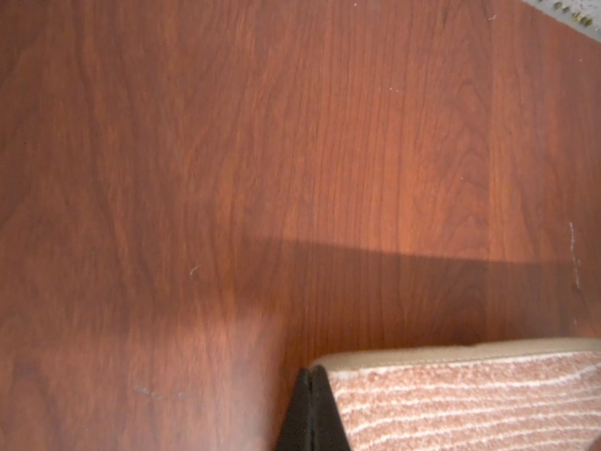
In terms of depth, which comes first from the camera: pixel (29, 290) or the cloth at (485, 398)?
Pixel (29, 290) is nearer the lens.
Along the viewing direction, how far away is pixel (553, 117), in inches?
Around 7.7 inches.
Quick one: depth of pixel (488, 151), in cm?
Somewhere near 17.7 centimeters.
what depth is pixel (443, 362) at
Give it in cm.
Maybe 13.4 centimeters.
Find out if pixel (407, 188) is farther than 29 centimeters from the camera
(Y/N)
N
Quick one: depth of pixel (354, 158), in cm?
Around 15.0 centimeters.
